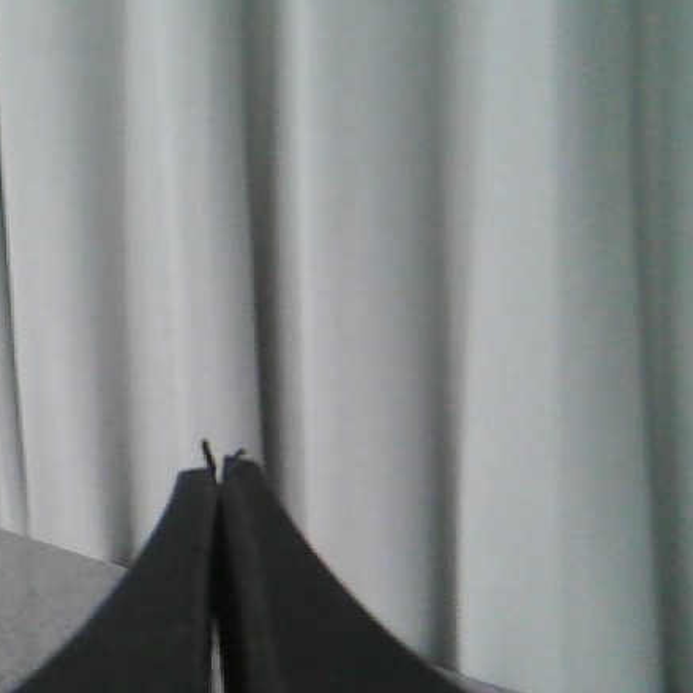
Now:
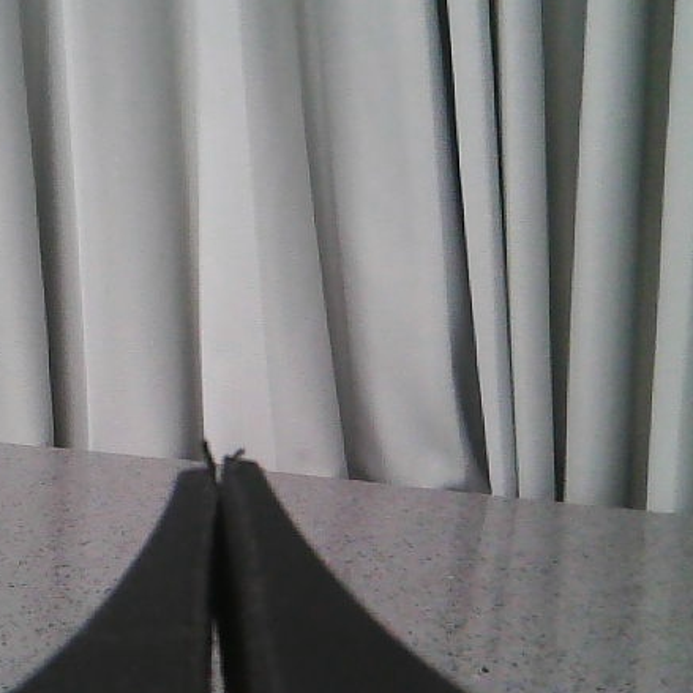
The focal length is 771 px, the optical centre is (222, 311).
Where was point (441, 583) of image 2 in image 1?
out of view
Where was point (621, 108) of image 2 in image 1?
out of view
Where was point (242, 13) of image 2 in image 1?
[546, 106]
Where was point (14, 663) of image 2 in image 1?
out of view
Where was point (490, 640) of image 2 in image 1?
out of view
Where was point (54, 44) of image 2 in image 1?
[278, 137]
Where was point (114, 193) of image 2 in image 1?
[352, 323]
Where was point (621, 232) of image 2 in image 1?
out of view
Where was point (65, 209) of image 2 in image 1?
[288, 330]
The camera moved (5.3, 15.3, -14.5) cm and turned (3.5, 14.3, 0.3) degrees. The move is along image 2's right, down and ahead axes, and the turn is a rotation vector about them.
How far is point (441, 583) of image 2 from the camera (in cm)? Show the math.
Same point in image 1: out of view, so can't triangulate
Depth by eye ≈ 46.8 cm
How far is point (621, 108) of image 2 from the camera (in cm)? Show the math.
Same point in image 1: out of view, so can't triangulate
Depth by eye ≈ 57.4 cm
